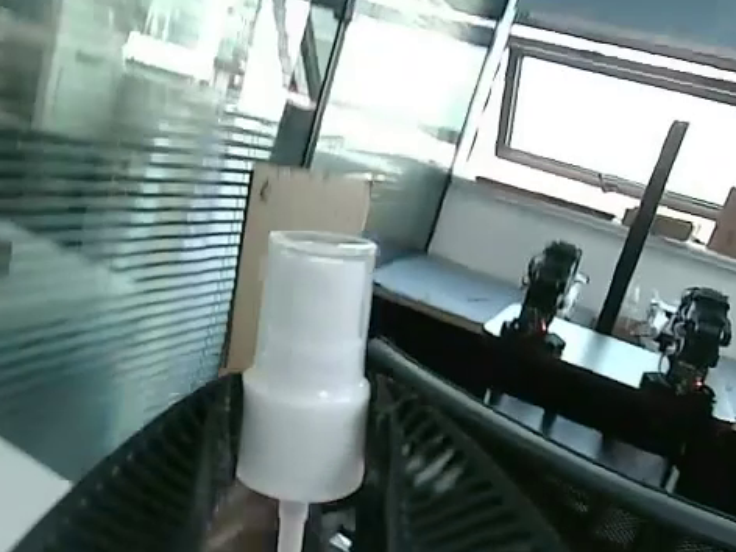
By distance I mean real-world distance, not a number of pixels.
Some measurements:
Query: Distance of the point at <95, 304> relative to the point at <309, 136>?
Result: about 55.6 centimetres
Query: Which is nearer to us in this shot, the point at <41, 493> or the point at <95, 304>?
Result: the point at <41, 493>
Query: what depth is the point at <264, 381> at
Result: about 12.6 centimetres
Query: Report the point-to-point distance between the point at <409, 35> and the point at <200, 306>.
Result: about 81.3 centimetres
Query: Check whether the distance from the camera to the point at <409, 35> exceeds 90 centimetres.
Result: yes
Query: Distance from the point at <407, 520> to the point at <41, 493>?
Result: about 62.9 centimetres
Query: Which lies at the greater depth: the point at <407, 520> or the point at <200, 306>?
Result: the point at <200, 306>
